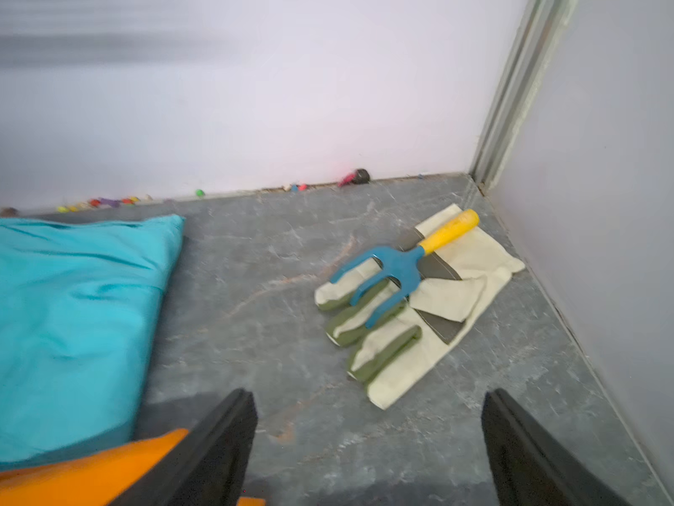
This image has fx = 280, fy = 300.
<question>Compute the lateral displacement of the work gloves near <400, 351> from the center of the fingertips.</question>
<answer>Something like 0.037 metres to the right.</answer>
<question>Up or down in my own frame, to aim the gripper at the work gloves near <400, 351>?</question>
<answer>Shift down.</answer>
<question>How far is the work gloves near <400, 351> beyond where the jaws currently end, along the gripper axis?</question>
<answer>Roughly 0.148 metres ahead of the tips.</answer>
